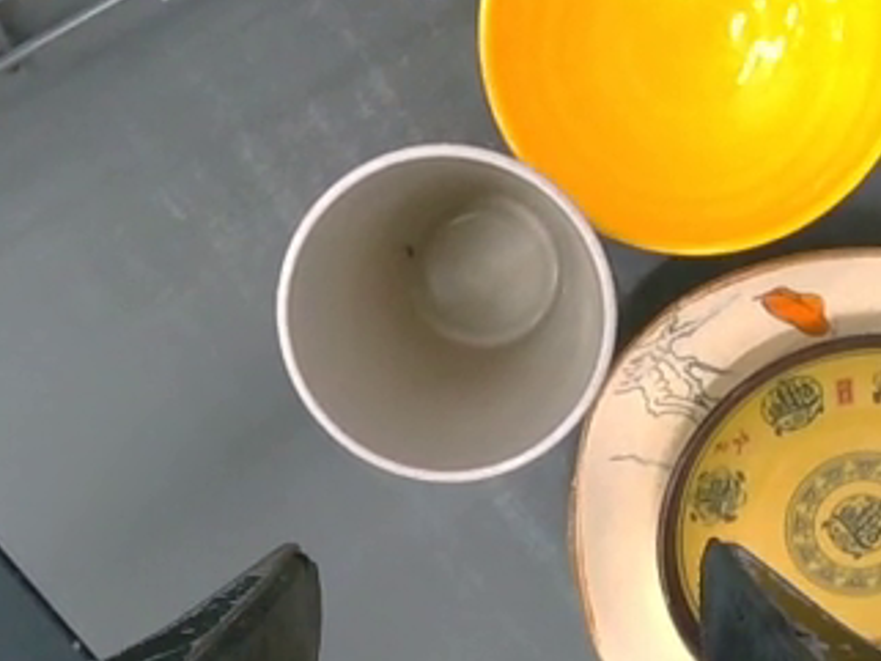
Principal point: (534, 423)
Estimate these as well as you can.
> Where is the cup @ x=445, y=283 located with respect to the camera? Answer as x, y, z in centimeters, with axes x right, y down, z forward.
(-3.3, -5.2, 40.2)
